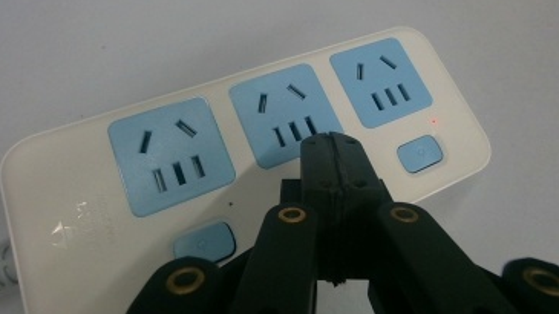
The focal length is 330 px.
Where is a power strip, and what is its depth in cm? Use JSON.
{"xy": [143, 186], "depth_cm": 10.6}
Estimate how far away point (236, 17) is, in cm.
16.9
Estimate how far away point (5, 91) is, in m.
0.139
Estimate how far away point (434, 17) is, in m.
0.190
